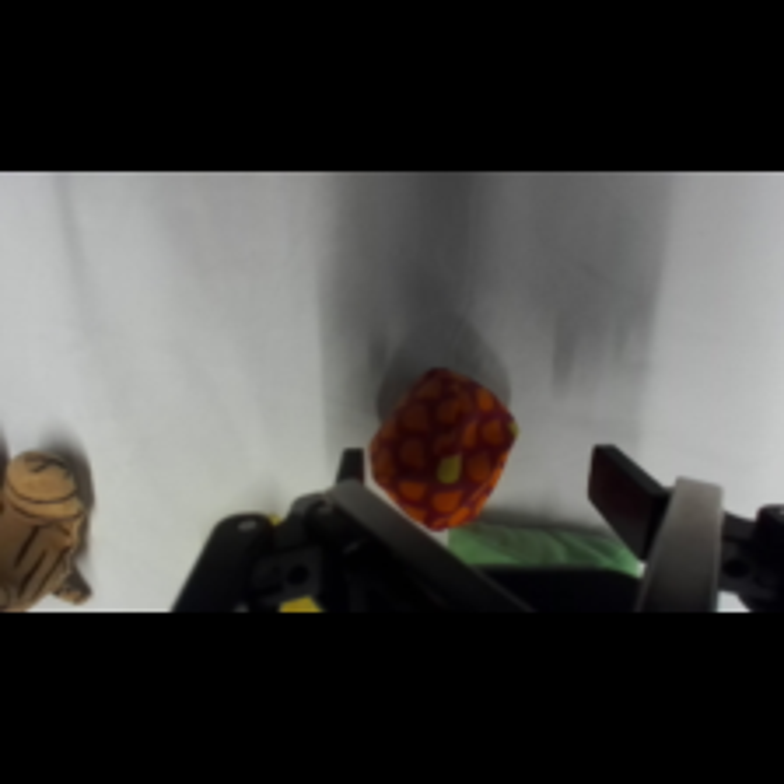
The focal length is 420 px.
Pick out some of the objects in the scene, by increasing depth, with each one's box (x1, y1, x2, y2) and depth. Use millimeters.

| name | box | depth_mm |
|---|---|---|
| orange patterned bean bag | [371, 368, 518, 532] | 159 |
| brown wooden toy | [0, 452, 91, 612] | 214 |
| green cloth | [448, 522, 640, 578] | 214 |

